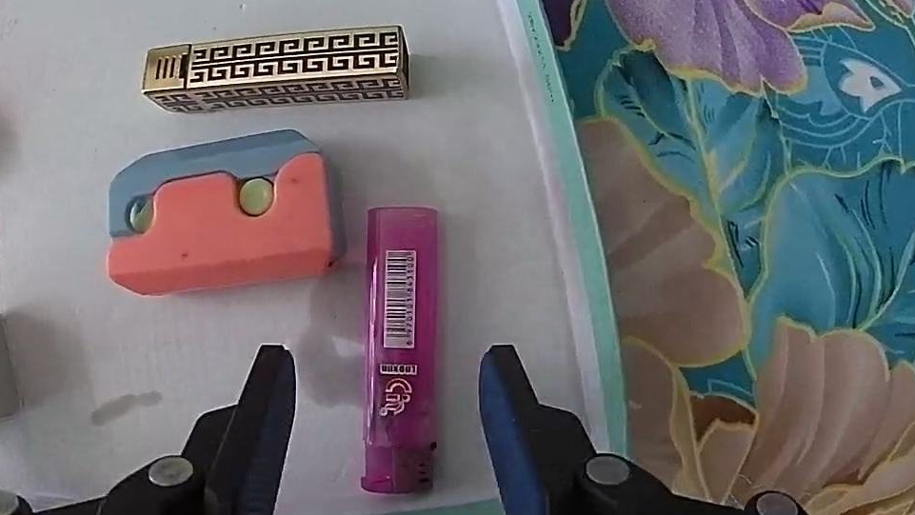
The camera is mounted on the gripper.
the pink lighter span ... 0.08 m
the pink lighter - width ... 0.02 m
